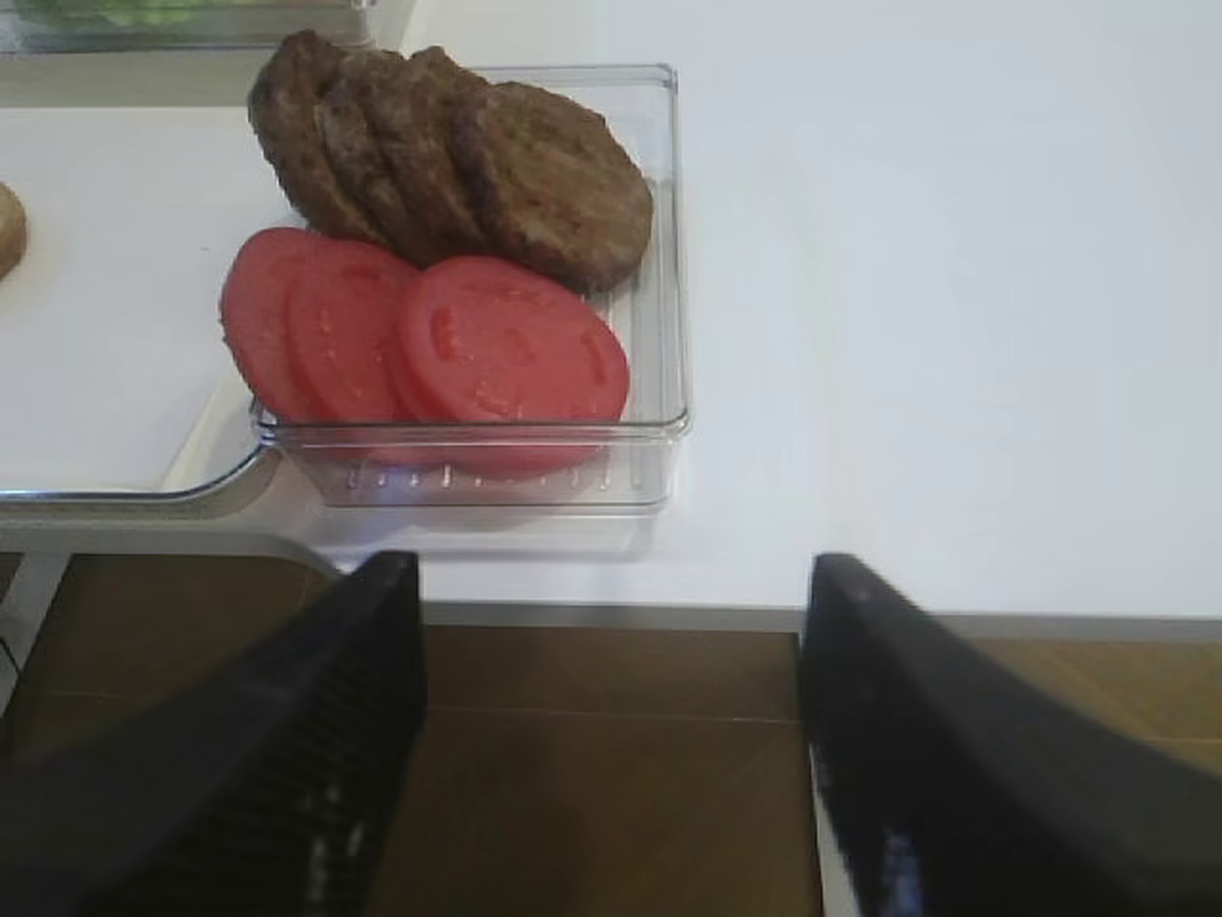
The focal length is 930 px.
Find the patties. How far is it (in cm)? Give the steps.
Pixel: (463, 157)
Opposite edges: (411, 57), (475, 251)
Size in pixels = √((475 - 411)² + (251 - 57)²) = 204 px
Actual size ≈ 7.8 cm
Distance = focal length · actual size / size in pixels = 930 · 7.8 / 204 = 35.6 cm
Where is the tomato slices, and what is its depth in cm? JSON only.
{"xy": [424, 339], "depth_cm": 30.2}
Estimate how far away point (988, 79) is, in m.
0.460
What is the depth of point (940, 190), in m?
0.411
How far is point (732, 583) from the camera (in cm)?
29.9
